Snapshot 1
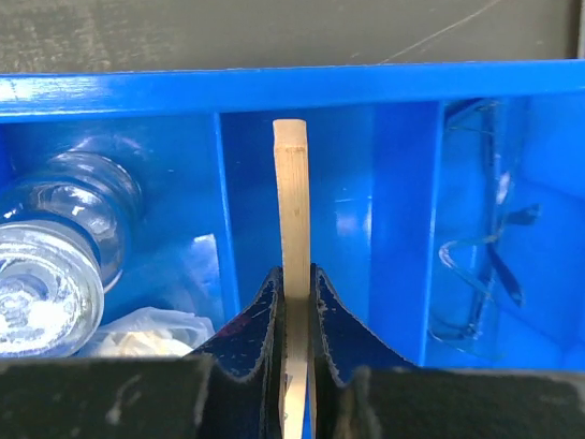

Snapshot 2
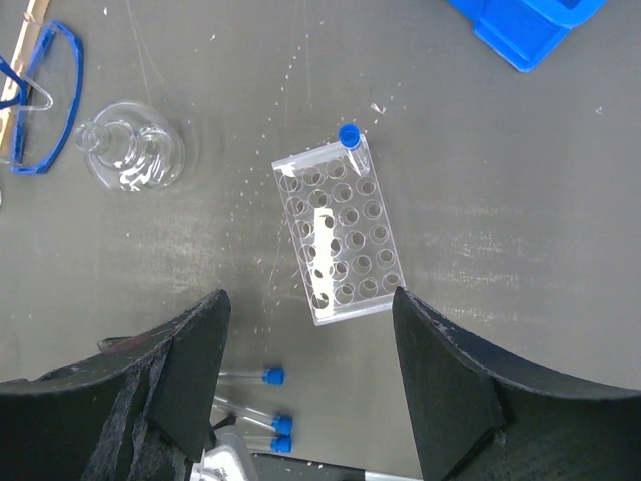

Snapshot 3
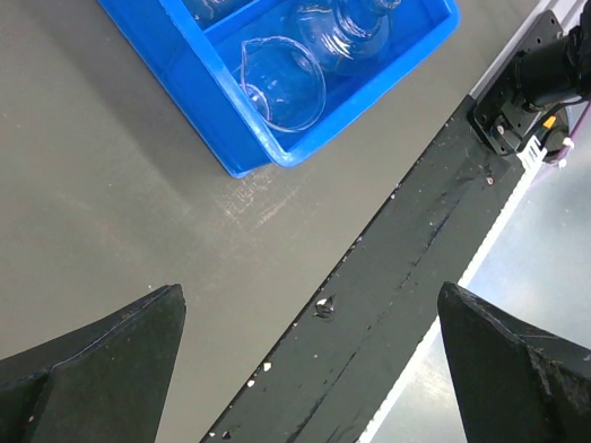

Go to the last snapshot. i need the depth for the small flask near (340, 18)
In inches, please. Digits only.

12.2

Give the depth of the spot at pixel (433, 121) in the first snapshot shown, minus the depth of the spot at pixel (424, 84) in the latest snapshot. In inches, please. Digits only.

-10.5

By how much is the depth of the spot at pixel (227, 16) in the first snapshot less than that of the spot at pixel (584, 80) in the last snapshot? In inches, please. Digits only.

8.8

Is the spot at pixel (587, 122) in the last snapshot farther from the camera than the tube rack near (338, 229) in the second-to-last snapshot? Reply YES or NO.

YES.

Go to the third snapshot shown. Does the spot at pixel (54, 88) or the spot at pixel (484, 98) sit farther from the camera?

spot at pixel (484, 98)

